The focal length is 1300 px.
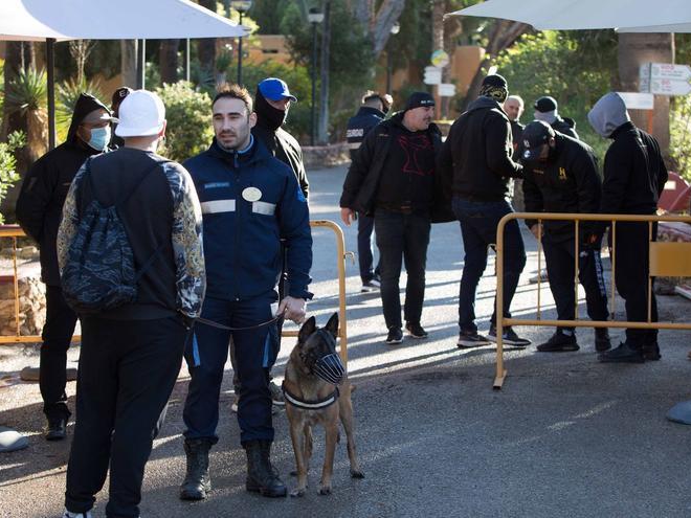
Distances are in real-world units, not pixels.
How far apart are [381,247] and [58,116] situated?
7053 millimetres

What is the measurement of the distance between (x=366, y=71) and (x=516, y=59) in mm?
16851

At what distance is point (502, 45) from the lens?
165ft

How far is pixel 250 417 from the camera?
6119 mm

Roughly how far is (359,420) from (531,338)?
10.1ft

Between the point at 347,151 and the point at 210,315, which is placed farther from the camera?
the point at 347,151

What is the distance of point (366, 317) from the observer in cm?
1144

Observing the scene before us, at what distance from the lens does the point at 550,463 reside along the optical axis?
6.60 meters

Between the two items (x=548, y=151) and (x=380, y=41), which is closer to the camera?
(x=548, y=151)

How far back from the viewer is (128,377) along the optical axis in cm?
510

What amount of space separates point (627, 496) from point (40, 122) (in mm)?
12376

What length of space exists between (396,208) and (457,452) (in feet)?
11.1

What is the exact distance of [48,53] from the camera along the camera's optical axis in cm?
824

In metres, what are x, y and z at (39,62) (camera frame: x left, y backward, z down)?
(6.66, -28.28, -4.28)

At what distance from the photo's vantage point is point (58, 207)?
277 inches

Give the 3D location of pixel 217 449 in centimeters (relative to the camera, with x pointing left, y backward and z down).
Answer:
(69, -699, 102)

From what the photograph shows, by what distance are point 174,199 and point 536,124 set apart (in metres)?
4.57

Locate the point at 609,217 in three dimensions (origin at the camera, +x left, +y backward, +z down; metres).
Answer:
(-1.67, -8.29, -0.27)

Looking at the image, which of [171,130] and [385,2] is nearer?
[171,130]

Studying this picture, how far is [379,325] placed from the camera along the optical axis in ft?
36.0

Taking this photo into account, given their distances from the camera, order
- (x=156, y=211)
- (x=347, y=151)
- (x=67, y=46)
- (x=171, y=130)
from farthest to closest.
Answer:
(x=347, y=151)
(x=67, y=46)
(x=171, y=130)
(x=156, y=211)

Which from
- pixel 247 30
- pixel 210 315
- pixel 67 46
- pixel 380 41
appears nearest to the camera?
pixel 210 315

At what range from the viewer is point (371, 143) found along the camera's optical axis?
10043 mm
